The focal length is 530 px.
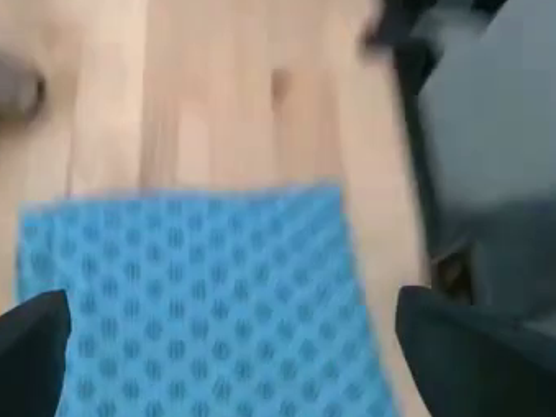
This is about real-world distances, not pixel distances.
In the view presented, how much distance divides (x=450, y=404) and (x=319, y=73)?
331 mm

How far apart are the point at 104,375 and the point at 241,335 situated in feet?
0.227

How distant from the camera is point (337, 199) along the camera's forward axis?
12.58 inches

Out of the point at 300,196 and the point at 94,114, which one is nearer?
the point at 300,196

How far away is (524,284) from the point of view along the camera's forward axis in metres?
0.303

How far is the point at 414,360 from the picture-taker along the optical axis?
4.16 inches

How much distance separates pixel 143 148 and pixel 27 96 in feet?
0.272

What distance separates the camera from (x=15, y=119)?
12.96 inches

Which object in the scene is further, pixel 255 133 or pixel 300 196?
pixel 255 133

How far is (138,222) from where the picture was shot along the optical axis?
0.908ft

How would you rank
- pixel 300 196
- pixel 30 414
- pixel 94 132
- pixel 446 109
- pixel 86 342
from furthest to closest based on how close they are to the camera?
pixel 446 109, pixel 94 132, pixel 300 196, pixel 86 342, pixel 30 414

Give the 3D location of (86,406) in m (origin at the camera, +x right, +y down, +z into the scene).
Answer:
(-0.087, 0.090, 0.230)

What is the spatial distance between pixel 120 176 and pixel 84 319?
11.9 cm

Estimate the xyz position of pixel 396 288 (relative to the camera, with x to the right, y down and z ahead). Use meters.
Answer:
(0.070, 0.048, 0.339)

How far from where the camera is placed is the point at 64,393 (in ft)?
0.752

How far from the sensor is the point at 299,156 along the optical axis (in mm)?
367

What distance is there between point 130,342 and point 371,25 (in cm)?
30.6

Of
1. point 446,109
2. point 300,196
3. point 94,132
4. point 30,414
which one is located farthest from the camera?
point 446,109

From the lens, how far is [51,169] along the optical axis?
0.330 meters

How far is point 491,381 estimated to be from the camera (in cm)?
8.5

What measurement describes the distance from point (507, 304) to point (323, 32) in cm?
23.6

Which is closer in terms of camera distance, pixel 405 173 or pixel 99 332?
pixel 99 332

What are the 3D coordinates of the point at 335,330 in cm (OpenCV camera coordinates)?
(2.8, 6.2, 27.9)
